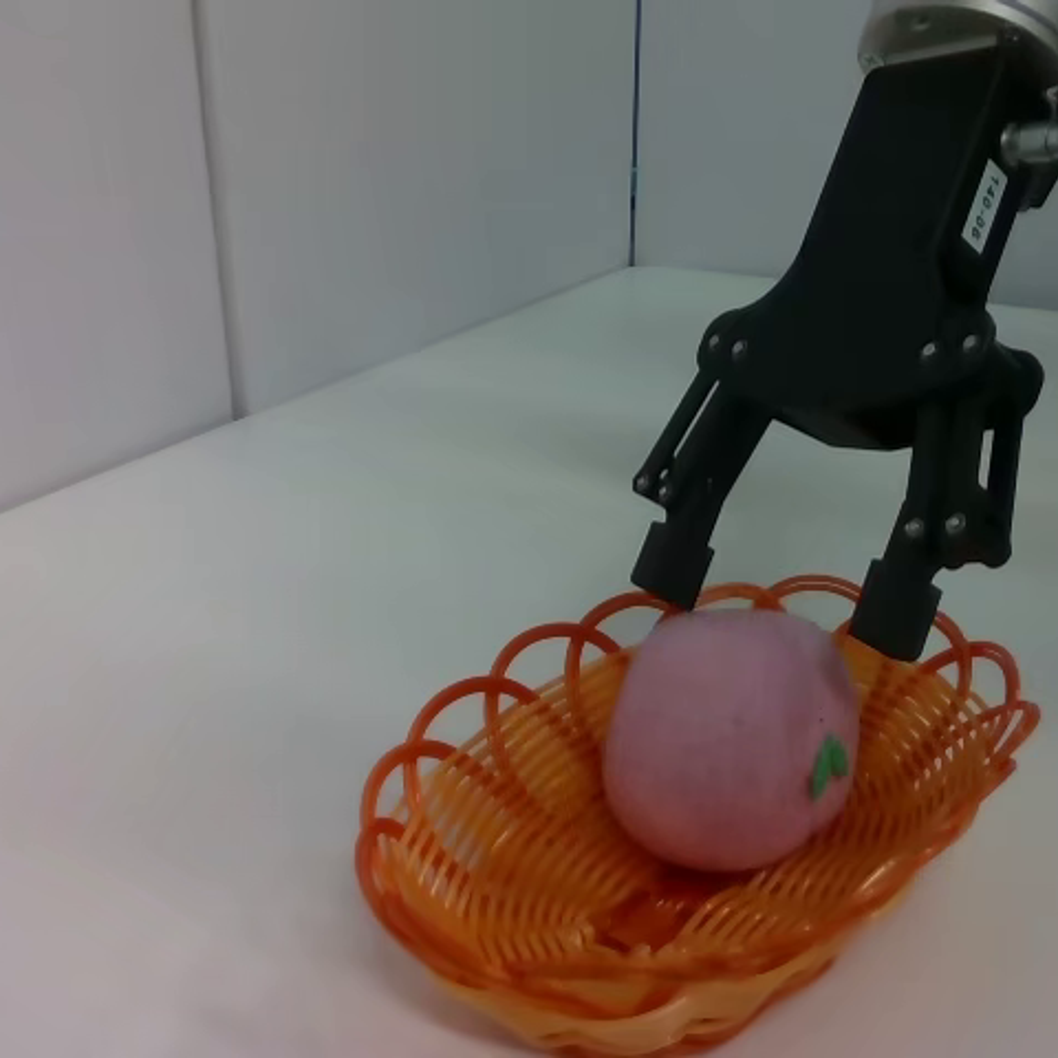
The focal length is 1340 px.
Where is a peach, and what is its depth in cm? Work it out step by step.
Position in the image: (732, 739)
Opposite edges: (731, 609), (731, 871)
Size in pixels = 871 - 609 = 262 px
Actual size ≈ 6.0 cm
Distance from the camera = focal length · actual size / size in pixels = 1340 · 6.0 / 262 = 30.7 cm
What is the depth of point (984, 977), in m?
0.29
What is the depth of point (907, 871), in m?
0.26
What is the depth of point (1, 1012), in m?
0.28
